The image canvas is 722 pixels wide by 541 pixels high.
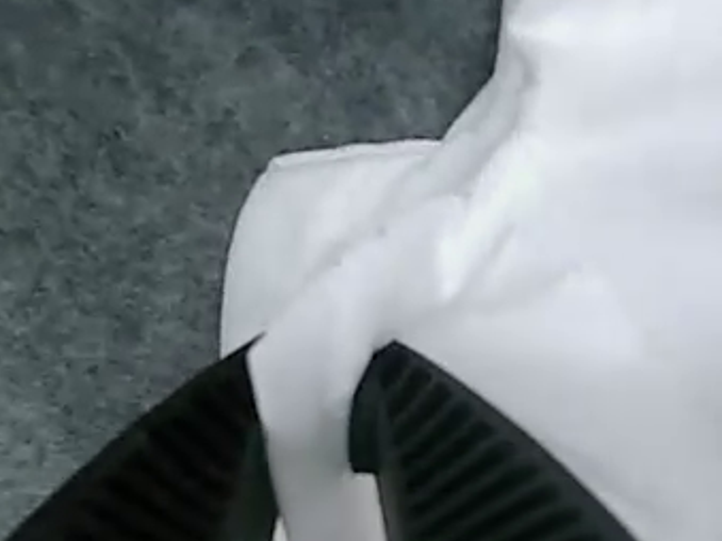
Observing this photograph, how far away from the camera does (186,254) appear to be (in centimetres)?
16.4

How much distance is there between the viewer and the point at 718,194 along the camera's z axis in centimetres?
15.7

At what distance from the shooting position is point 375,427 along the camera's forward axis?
0.391ft

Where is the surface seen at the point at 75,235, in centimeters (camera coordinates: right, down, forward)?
(-4.8, -0.6, 16.3)

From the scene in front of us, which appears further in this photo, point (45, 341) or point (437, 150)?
point (45, 341)

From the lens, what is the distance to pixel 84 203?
160 mm

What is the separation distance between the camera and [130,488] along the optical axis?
101 millimetres

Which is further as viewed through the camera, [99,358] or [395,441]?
[99,358]

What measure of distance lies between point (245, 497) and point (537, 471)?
0.031 metres

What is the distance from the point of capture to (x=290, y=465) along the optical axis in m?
0.126

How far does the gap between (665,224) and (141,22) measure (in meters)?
0.090

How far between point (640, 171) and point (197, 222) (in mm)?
73

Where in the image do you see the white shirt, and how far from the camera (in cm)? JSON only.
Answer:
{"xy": [712, 175], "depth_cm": 15.6}

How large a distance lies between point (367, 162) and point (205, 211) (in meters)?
0.029

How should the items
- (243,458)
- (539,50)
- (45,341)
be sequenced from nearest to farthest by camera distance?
(243,458), (539,50), (45,341)

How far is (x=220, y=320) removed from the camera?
0.170 m

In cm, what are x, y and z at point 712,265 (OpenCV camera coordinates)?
(5.9, -0.1, 16.2)

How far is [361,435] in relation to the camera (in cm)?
12.4
